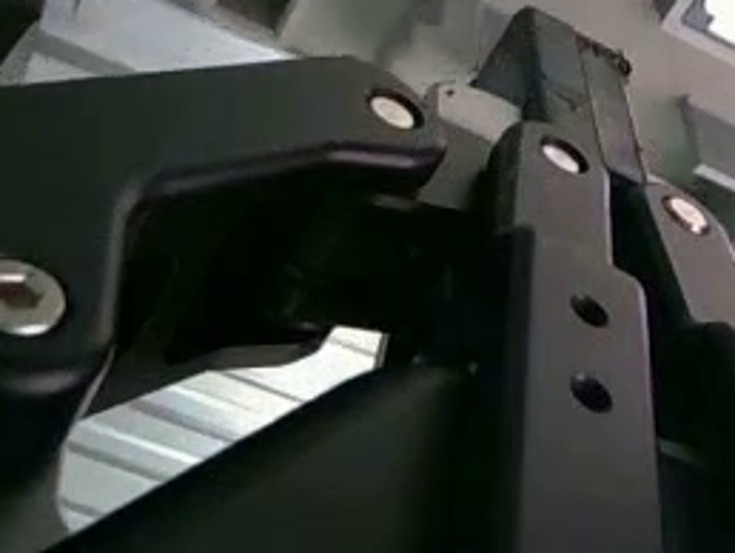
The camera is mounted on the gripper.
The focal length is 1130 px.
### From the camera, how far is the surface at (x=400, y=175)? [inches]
4.3

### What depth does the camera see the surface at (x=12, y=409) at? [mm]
70

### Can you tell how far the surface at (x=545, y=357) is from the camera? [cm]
8.5

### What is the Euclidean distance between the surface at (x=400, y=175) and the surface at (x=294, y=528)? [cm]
4.4

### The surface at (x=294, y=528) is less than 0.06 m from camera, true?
no

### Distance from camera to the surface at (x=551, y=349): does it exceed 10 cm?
no

